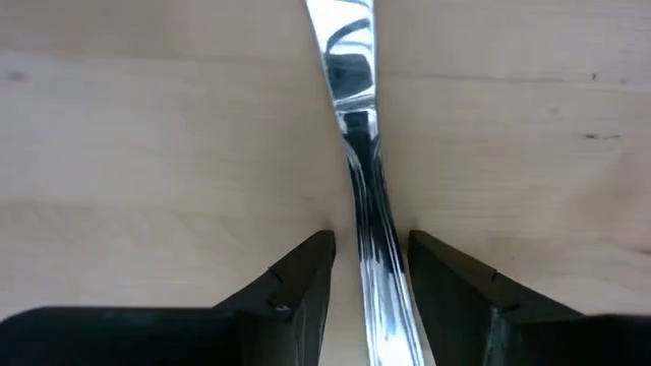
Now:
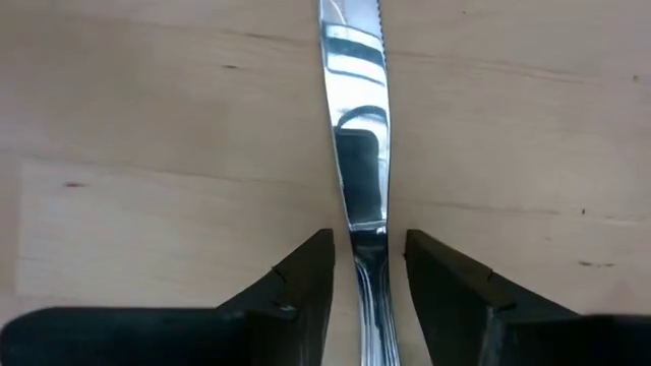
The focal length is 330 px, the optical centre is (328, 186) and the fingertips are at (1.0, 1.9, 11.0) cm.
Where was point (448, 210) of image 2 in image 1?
[443, 82]
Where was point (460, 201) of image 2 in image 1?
[455, 73]
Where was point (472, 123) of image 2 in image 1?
out of view
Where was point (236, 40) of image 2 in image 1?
out of view
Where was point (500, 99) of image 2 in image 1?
out of view
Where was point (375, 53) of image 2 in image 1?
out of view
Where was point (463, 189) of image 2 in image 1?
[459, 59]
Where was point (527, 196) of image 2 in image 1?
[529, 62]
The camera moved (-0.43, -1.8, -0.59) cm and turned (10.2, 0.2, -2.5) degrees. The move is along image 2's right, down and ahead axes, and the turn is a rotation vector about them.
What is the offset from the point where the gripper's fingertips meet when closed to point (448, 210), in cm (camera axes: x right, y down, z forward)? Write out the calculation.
In image 1: (443, 82)
Lens distortion: small
Without the rotation = (443, 82) rotated by (-10.2, -0.2, 2.5) degrees = (440, 149)
Shift in y = 149 − 210 = -61 px
Pixels from centre = 149 − 186 = -37 px
Depth = (focal length × move down − pixels from centre × move ahead) / shift = (330 × (-1.8) − (-37) × (-0.59)) / (-61) = (-594 − 21.83) / (-61) = -615.83 / (-61) = 10.1 cm
Right of the camera = (x − centre x) × depth / focal length = (448 − 328) × 10.1 / 330 = 3.7 cm
Down from the camera = (y − centre y) × depth / focal length = (210 − 186) × 10.1 / 330 = 0.7 cm
Offset = (right, down, depth) − fingertips = (3.7, 0.7, 10.1) − (1.0, 1.9, 11.0) = (2.7, -1.2, -0.9) cm
Between the fingers? maybe
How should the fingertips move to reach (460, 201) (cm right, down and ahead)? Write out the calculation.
In image 1: (455, 73)
Lens distortion: small
Without the rotation = (455, 73) rotated by (-10.2, -0.2, 2.5) degrees = (452, 141)
Shift in y = 141 − 201 = -60 px
Pixels from centre = 141 − 186 = -45 px
Depth = (focal length × move down − pixels from centre × move ahead) / shift = (330 × (-1.8) − (-45) × (-0.59)) / (-60) = (-594 − 26.55) / (-60) = -620.55 / (-60) = 10.3 cm
Right of the camera = (x − centre x) × depth / focal length = (460 − 328) × 10.3 / 330 = 4.1 cm
Down from the camera = (y − centre y) × depth / focal length = (201 − 186) × 10.3 / 330 = 0.5 cm
Offset = (right, down, depth) − fingertips = (4.1, 0.5, 10.3) − (1.0, 1.9, 11.0) = (3.1, -1.4, -0.7) cm
Between the fingers? maybe
